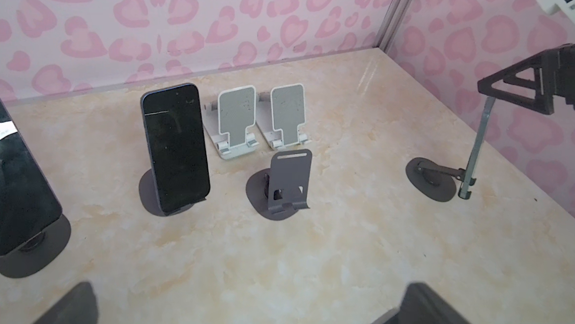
Operator: Of the two upright gridlines in a rule-of-thirds overlay, which one, right or left, is more distant from the stand @ 16,265?
Robot: right
Operator: In a list sorted by increasing x-coordinate, would an object exactly at the image centre come after or before the stand @ 16,265?
Robot: after
